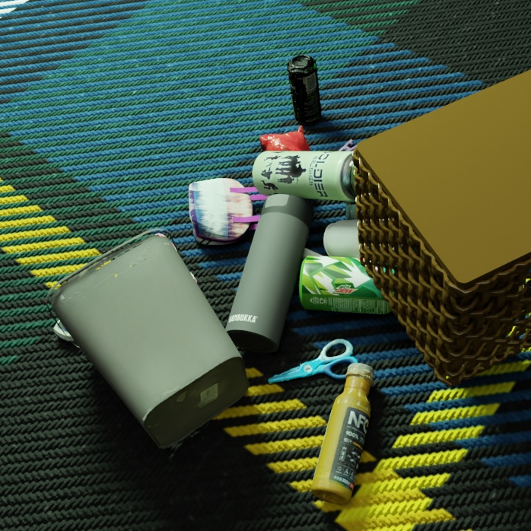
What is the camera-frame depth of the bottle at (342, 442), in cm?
94.2
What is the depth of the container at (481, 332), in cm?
96.1
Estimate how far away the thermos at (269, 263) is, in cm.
107.1
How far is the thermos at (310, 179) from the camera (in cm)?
109.4
